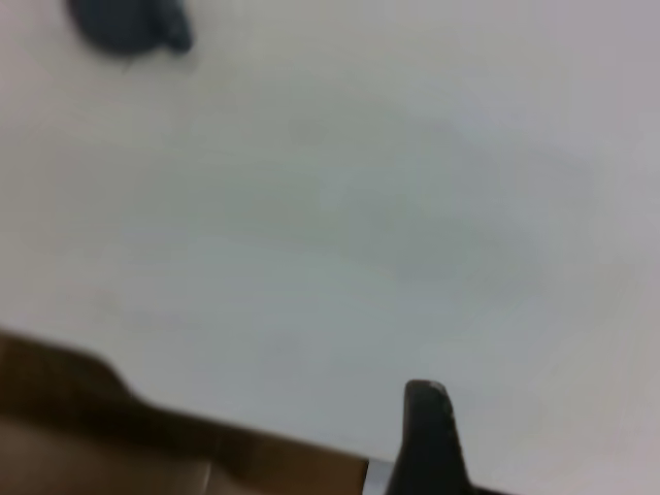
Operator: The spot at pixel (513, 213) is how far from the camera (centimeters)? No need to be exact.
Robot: It's 54 cm away.
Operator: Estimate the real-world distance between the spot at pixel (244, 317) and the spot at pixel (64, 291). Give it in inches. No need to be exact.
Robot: Somewhere around 6 in.
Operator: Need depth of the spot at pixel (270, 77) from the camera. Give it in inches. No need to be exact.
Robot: Somewhere near 23 in.
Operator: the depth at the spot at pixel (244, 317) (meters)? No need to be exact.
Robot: The spot at pixel (244, 317) sits about 0.49 m away.
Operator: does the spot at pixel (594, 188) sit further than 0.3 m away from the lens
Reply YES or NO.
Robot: YES.
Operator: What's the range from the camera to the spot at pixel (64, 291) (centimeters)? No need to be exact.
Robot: Roughly 49 cm from the viewpoint.
